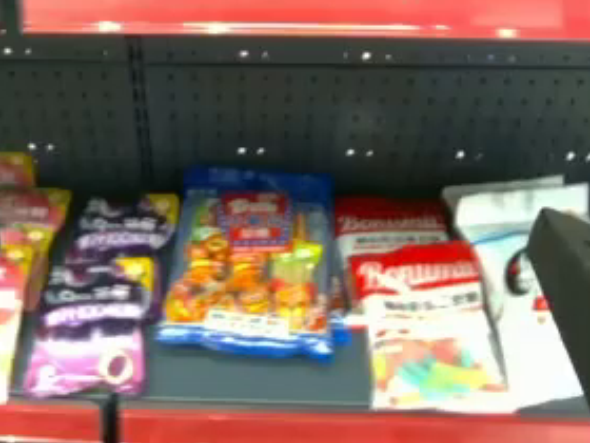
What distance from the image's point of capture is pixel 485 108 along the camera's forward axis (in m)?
0.76

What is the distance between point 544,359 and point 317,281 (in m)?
0.22

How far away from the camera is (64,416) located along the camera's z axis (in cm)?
59.4

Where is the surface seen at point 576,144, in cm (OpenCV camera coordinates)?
(30.3, -8.2, 79.8)

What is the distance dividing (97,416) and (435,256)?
1.167 feet

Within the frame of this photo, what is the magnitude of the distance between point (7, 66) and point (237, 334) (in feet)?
1.20

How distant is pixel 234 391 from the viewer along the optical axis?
615mm

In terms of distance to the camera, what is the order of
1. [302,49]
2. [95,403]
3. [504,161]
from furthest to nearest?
[504,161] > [302,49] > [95,403]

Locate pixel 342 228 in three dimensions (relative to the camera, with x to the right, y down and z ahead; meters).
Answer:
(0.049, 0.010, 0.761)

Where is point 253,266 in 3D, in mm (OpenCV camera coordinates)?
(-42, 46, 684)

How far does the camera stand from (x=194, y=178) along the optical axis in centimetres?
75.9

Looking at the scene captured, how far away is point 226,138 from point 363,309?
24.1 cm

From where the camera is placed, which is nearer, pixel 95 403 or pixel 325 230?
pixel 95 403

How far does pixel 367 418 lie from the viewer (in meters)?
0.61

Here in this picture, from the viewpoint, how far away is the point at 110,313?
2.124ft

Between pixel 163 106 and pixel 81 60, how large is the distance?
3.76 inches

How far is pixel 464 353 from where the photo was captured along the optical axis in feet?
2.13

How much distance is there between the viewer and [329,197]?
0.77 metres

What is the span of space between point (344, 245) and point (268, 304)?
126mm

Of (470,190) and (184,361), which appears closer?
(184,361)

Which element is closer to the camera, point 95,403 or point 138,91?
point 95,403

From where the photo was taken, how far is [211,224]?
2.338 feet

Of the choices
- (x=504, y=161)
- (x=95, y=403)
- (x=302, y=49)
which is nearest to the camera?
(x=95, y=403)
